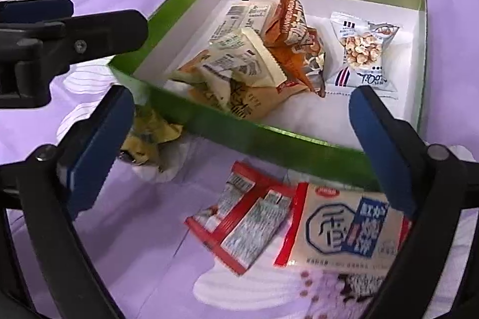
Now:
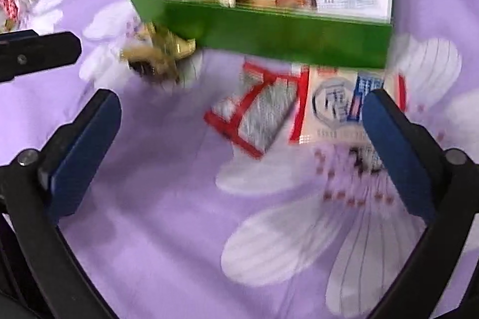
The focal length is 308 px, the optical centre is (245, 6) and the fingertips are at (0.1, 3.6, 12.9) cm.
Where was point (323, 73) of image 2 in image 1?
[323, 193]
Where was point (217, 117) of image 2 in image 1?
[199, 225]
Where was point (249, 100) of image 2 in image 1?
[235, 216]
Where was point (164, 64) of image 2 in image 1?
[145, 156]
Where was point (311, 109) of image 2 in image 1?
[304, 233]
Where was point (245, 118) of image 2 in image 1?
[229, 234]
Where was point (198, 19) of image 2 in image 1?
[186, 106]
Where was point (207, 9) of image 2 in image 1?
[196, 105]
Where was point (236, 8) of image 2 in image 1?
[230, 111]
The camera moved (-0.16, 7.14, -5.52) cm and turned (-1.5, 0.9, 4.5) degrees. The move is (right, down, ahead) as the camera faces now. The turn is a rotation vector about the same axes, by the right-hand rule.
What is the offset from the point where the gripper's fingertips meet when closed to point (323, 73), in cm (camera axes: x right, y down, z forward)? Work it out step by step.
Same point in image 1: (323, 193)
Lens distortion: too large to triangulate
Depth by eye ~ 25.1 cm
Right of the camera ~ 6.6 cm
Down from the camera ~ 5.7 cm
From the fingertips = (right, down, depth) - fingertips = (6.6, 5.7, 25.1) - (0.1, 3.6, 12.9) = (6.5, 2.1, 12.2) cm
Would the fingertips close on that exact spot? no
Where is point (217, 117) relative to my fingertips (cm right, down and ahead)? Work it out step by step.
Same point in image 1: (199, 225)
Lens distortion: too large to triangulate
Depth by eye ~ 25.1 cm
Right of the camera ~ -2.4 cm
Down from the camera ~ 9.5 cm
From the fingertips = (right, down, depth) - fingertips = (-2.4, 9.5, 25.1) - (0.1, 3.6, 12.9) = (-2.5, 5.9, 12.2) cm
Would the fingertips close on that exact spot? no
